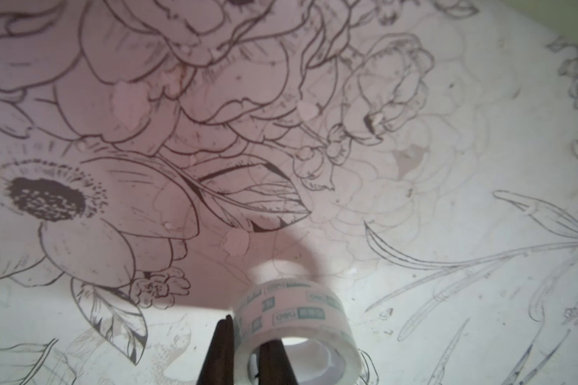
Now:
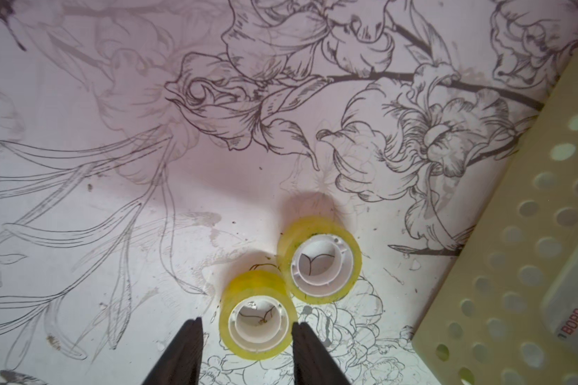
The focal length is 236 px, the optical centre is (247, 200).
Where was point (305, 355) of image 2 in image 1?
on the gripper
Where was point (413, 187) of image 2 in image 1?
out of view
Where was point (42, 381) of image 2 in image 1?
out of view
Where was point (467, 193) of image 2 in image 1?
out of view
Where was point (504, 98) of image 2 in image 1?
out of view
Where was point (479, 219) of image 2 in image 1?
out of view
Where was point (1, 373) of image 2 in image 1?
out of view
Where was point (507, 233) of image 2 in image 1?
out of view
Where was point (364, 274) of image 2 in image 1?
out of view
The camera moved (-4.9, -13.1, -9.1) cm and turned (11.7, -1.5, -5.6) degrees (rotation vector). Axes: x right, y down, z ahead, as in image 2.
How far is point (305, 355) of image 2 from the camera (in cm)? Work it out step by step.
Same point in image 1: it moves with the camera, so can't triangulate
Depth: about 8.2 cm
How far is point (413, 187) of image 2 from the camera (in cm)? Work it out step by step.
Same point in image 1: out of view, so can't triangulate
Depth: about 14.3 cm
